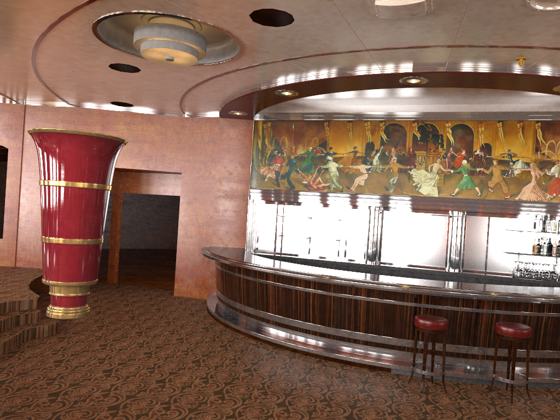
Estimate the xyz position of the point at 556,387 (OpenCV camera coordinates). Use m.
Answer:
(3.13, 1.93, 5.48)

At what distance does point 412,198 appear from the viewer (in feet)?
27.8

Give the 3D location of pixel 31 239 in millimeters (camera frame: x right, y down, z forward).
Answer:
(-4816, 437, 9417)

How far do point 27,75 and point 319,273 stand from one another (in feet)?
17.6

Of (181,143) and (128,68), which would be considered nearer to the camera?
(128,68)

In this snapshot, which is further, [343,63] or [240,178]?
[240,178]

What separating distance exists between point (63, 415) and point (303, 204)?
6119 mm

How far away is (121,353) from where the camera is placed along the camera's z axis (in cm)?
569

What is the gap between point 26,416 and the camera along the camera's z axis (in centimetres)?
388

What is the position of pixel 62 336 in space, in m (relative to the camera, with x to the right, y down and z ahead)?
(-2.81, 1.54, 6.27)

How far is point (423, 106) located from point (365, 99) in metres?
1.03

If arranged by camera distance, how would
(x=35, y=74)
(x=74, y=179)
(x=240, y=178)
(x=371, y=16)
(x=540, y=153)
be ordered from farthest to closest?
1. (x=240, y=178)
2. (x=540, y=153)
3. (x=35, y=74)
4. (x=371, y=16)
5. (x=74, y=179)

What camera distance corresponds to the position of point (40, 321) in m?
6.39

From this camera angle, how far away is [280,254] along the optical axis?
9.32 metres

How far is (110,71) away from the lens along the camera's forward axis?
270 inches

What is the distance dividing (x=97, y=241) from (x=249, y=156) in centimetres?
752

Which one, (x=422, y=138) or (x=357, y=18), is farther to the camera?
(x=422, y=138)

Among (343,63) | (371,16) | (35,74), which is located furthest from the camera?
(35,74)

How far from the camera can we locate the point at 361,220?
8998 mm

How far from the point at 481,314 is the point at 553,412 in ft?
3.89

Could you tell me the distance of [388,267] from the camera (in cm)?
839

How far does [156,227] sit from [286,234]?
1234 centimetres

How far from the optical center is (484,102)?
8.00 meters
